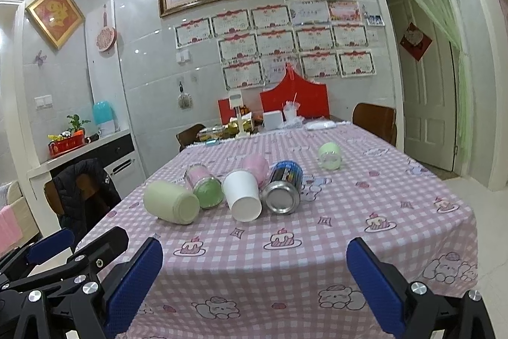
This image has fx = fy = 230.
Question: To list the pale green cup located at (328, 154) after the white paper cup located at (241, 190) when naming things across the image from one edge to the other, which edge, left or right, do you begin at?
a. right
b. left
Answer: b

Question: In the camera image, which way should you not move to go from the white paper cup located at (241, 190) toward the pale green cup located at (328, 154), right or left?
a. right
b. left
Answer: b

